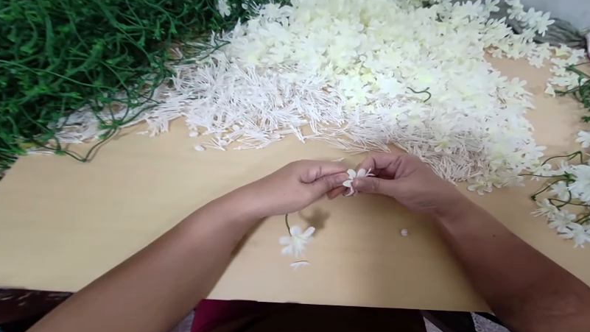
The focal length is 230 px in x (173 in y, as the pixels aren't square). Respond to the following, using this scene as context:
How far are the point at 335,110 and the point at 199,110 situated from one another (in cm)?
16.2

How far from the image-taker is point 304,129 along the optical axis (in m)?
0.304

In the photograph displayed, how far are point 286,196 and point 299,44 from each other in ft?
0.839

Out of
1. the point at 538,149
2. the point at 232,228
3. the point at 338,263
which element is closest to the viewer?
the point at 232,228

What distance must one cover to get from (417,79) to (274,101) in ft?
0.647

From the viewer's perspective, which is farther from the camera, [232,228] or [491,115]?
[491,115]

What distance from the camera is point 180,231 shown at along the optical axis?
0.653 feet

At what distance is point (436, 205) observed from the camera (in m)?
0.190

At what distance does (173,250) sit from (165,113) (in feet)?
0.710

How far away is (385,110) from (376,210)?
16.5cm

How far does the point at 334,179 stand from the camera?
210mm

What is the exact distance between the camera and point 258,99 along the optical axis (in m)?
0.306

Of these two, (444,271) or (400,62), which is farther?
(400,62)

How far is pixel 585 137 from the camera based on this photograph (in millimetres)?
268

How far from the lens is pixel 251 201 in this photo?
0.648 feet

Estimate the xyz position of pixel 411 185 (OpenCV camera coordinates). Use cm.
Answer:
(10.4, 2.4, 18.9)

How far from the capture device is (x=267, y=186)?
20.0 centimetres

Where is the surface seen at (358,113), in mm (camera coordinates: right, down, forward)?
(81, -86, 289)

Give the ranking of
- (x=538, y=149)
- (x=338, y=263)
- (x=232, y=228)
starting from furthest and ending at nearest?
(x=538, y=149) > (x=338, y=263) > (x=232, y=228)

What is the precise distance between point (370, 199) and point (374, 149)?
0.278ft

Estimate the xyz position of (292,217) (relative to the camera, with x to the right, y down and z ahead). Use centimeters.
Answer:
(-0.1, 7.4, 24.8)

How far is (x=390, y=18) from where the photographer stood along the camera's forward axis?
32.5cm

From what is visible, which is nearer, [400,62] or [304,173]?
[304,173]
